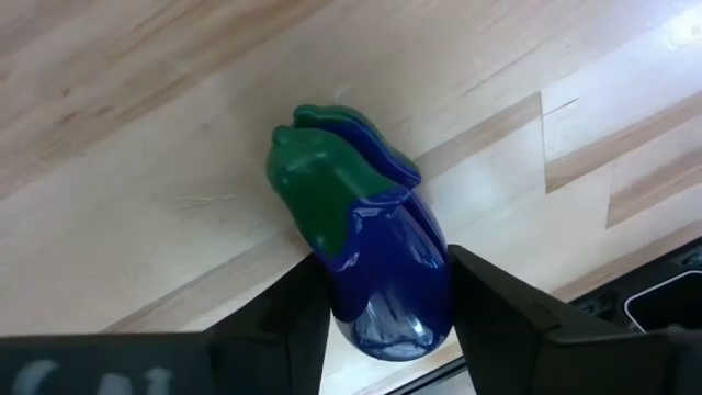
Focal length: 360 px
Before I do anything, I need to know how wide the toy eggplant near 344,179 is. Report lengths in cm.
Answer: 2.8 centimeters
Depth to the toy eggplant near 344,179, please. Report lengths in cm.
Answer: 6.8 centimeters
